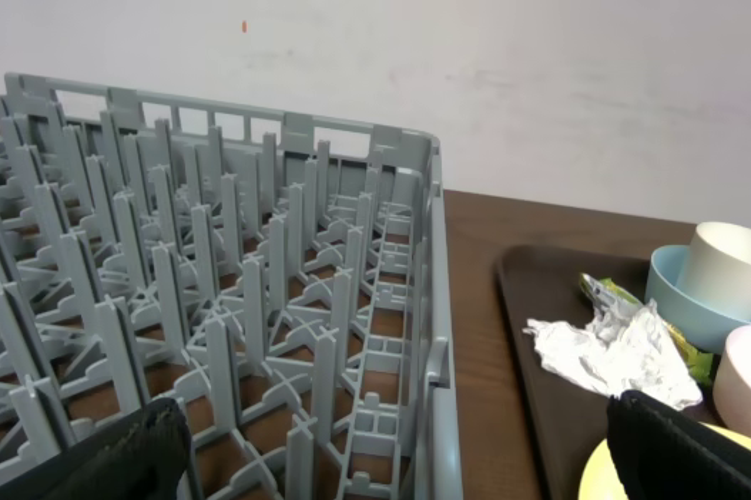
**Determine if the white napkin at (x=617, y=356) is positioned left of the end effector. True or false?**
false

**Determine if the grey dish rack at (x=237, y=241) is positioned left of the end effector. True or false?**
true

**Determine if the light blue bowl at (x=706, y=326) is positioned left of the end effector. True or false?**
false

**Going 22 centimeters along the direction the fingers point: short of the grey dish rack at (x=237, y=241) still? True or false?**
true

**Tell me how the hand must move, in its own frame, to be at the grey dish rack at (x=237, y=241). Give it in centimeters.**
Go 13.0 centimeters left, 8.7 centimeters down and 28.3 centimeters forward.

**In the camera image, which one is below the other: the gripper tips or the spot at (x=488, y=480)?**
The spot at (x=488, y=480) appears below the gripper tips in the camera image.

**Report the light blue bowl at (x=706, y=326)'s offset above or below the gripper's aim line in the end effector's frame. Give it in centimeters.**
Go 13.9 centimeters down.

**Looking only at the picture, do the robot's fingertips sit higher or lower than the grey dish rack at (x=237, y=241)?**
In the picture, the robot's fingertips appear lower than the grey dish rack at (x=237, y=241).

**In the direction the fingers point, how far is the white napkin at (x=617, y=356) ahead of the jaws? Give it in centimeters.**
That'd be 19.9 centimeters.

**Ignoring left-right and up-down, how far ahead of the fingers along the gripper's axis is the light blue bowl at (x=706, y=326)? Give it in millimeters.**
Roughly 233 millimeters ahead of the tips.

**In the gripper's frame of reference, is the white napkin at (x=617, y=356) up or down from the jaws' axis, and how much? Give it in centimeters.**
The up/down move of the end effector in its own frame that lines it up with the white napkin at (x=617, y=356) is 14.1 centimeters down.

